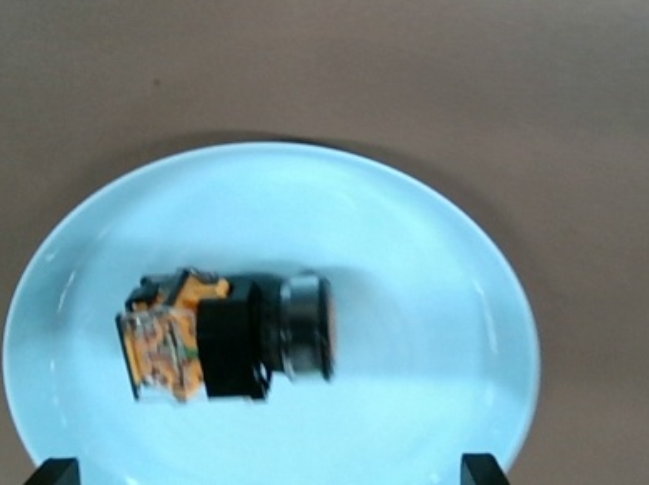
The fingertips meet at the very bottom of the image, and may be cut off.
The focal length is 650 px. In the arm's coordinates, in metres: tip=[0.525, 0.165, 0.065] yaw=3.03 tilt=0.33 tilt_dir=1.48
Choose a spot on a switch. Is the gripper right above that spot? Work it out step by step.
Switch: at (224, 335)
Going straight down, the gripper lands at: (281, 361)
Offset right in the picture: about -0.018 m
Offset up in the picture: about 0.010 m
Picture right, in the arm's axes = (cos(yaw), sin(yaw)) = (cos(3.03), sin(3.03)) = (-0.994, 0.111)
Picture up, in the arm's axes = (-sin(yaw), cos(yaw)) = (-0.111, -0.994)
Move = offset right * picture right + offset up * picture up = -0.018 * (-0.994, 0.111) + 0.010 * (-0.111, -0.994) = (0.017, -0.012) m
Goal = tip + move = (0.525, 0.165) + (0.017, -0.012) = (0.542, 0.153) m
Length of the move = sqrt(0.017^2 + (-0.012)^2) = 0.021 m
Lined up (within 0.02 m)? 0.021 >= 0.02, so no
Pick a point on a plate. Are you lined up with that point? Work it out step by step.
Plate: at (444, 319)
Going straight down, the gripper lands at: (281, 361)
Offset right in the picture: about 0.057 m
Offset up in the picture: about -0.004 m
Picture right, in the arm's axes = (cos(yaw), sin(yaw)) = (cos(3.03), sin(3.03)) = (-0.994, 0.111)
Picture up, in the arm's axes = (-sin(yaw), cos(yaw)) = (-0.111, -0.994)
Move = offset right * picture right + offset up * picture up = 0.057 * (-0.994, 0.111) + (-0.004) * (-0.111, -0.994) = (-0.056, 0.010) m
Goal = tip + move = (0.525, 0.165) + (-0.056, 0.010) = (0.469, 0.175) m
Length of the move = sqrt((-0.056)^2 + 0.010^2) = 0.057 m
Lined up (within 0.02 m)? 0.057 >= 0.02, so no
